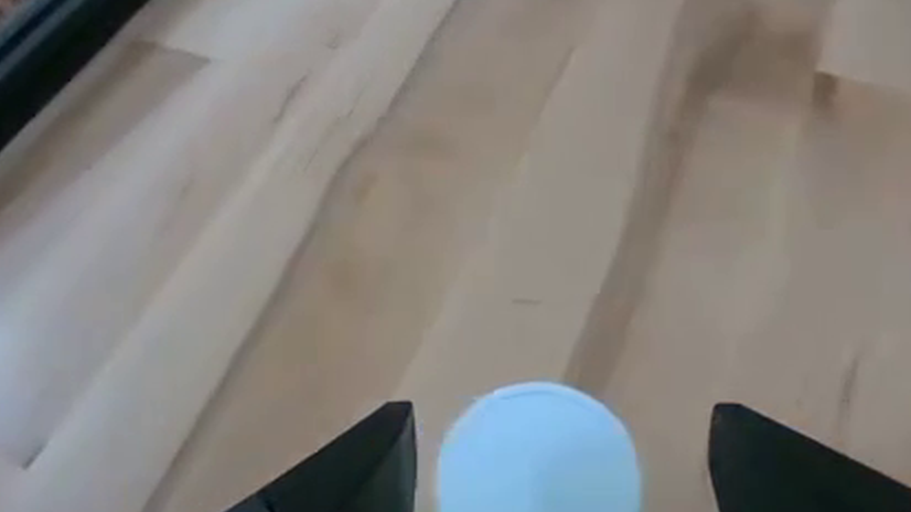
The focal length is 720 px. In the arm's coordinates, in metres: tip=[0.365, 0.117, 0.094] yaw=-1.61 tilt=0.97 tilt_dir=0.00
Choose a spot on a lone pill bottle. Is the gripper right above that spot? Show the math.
Lone pill bottle: at (539, 502)
Going straight down, the gripper lands at: (563, 482)
Offset right in the image ≈ -0.005 m
Offset up in the image ≈ -0.004 m
Image right, in the arm's axes = (cos(yaw), sin(yaw)) = (cos(-1.61), sin(-1.61)) = (-0.039, -0.999)
Image up, in the arm's axes = (-sin(yaw), cos(yaw)) = (0.999, -0.039)
Move = offset right * image right + offset up * image up = -0.005 * (-0.039, -0.999) + (-0.004) * (0.999, -0.039) = (-0.004, 0.005) m
Goal = tip + move = (0.365, 0.117) + (-0.004, 0.005) = (0.361, 0.122) m
Length of the move = sqrt((-0.004)^2 + 0.005^2) = 0.006 m
Lined up (within 0.02 m)? 0.006 < 0.02, so yes
